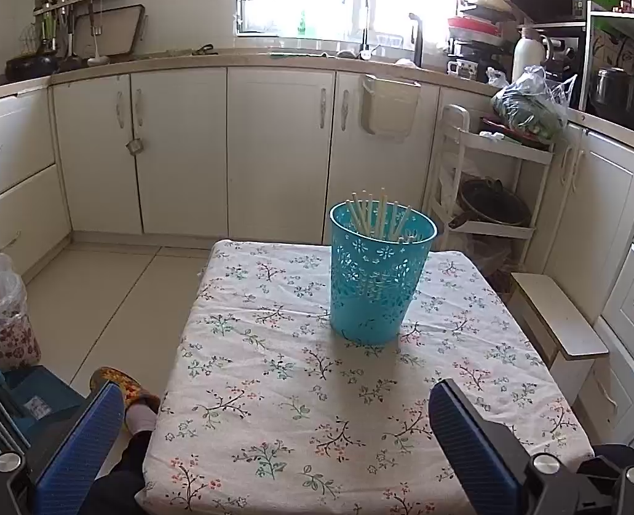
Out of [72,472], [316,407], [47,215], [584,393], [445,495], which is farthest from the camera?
[47,215]

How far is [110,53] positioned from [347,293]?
1693mm

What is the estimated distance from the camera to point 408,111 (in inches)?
44.59

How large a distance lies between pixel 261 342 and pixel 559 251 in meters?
1.057

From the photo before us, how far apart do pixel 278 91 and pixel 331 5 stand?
0.758 m

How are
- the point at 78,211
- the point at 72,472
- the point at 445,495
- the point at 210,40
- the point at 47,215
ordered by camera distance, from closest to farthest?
the point at 72,472, the point at 445,495, the point at 47,215, the point at 78,211, the point at 210,40

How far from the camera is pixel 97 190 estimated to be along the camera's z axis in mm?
1352

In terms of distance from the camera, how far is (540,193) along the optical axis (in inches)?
45.35

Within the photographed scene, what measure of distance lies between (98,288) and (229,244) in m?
0.835

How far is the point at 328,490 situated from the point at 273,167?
1190 millimetres

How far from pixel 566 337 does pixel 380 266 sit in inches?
28.04

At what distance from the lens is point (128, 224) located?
143.8cm

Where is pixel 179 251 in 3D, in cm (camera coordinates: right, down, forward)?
(-56.5, -2.8, 149.2)

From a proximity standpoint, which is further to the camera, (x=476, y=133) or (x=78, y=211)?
(x=78, y=211)

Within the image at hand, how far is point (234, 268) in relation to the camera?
0.622 meters

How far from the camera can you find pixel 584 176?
92.0 centimetres

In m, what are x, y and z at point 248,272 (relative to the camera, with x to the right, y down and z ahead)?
(-0.113, 0.024, 0.615)

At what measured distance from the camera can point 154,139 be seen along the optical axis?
4.169ft

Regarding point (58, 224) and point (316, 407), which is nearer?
point (316, 407)

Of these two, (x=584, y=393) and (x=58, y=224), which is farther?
(x=58, y=224)

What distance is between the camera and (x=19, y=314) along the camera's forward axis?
73.4 cm

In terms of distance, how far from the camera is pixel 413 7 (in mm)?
1551

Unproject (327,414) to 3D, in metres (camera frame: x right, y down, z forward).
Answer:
(0.014, 0.169, 0.385)
